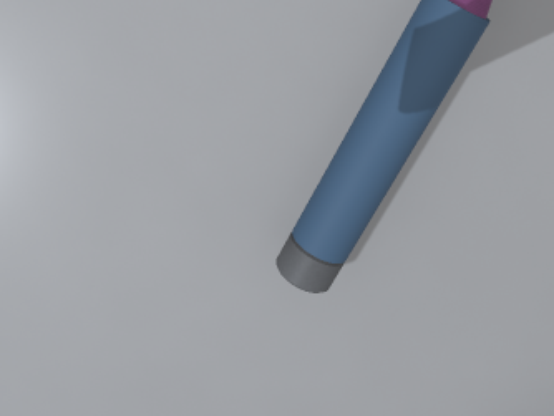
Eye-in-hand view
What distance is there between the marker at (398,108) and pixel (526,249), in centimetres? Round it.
6

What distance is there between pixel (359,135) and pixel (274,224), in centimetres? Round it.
4

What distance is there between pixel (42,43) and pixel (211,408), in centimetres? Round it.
12

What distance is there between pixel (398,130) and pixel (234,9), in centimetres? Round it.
5

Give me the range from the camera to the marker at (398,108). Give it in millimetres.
194

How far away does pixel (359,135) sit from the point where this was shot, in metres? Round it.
0.20

